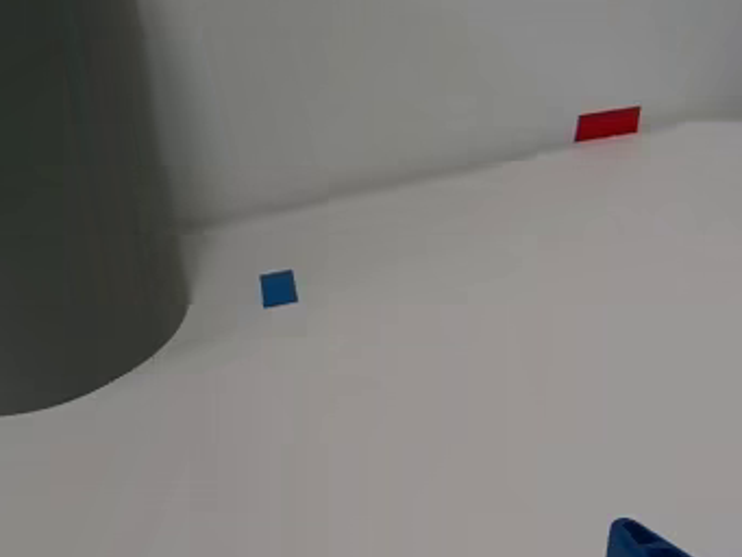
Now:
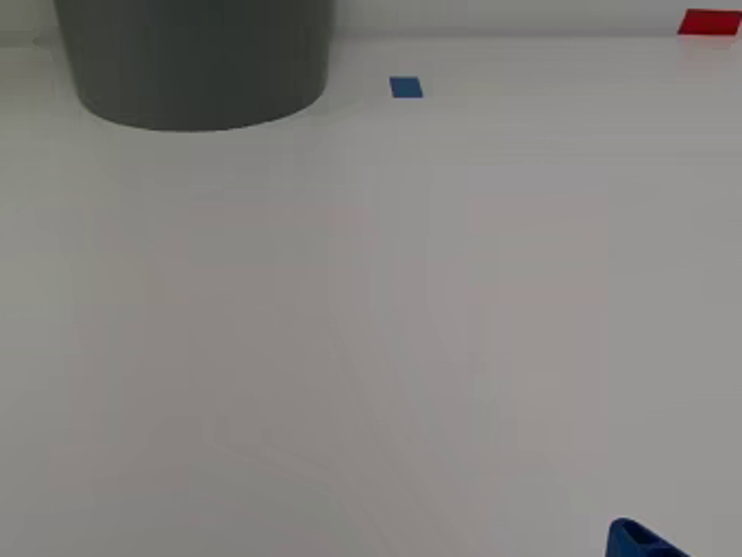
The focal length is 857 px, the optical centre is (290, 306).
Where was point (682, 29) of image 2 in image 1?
[576, 136]
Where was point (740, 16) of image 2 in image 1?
[637, 111]
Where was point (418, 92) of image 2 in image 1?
[293, 292]
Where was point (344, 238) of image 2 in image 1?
[206, 552]
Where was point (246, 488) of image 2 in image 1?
out of view
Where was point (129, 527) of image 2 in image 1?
out of view
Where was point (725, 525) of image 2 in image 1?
out of view
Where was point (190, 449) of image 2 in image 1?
out of view
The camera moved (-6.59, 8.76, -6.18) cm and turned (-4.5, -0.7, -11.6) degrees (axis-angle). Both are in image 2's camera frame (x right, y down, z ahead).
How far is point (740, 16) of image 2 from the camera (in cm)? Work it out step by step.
Same point in image 1: (637, 111)
Lens distortion: small
Corrected for the turn = (637, 111) rotated by (4.5, 0.7, 11.6) degrees = (695, 115)
Parallax in y = 115 − 16 = 99 px
Pixels from centre = 115 − 306 = -191 px
Depth = (focal length × move down − pixels from centre × move ahead) ÷ parallax = (857 × 8.76 − (-191) × (-6.18)) ÷ 99 = (7507.32 − 1180.38) ÷ 99 = 6326.94 ÷ 99 = 63.9 cm
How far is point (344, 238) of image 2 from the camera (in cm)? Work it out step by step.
Same point in image 1: (206, 552)
Lens distortion: small
Corrected for the turn = (206, 552) rotated by (4.5, 0.7, 11.6) degrees = (178, 460)
Parallax in y = 460 − 238 = 222 px
Pixels from centre = 460 − 306 = 154 px
Depth = (focal length × move down − pixels from centre × move ahead) ÷ parallax = (857 × 8.76 − 154 × (-6.18)) ÷ 222 = (7507.32 − (-951.72)) ÷ 222 = 8459.04 ÷ 222 = 38.1 cm
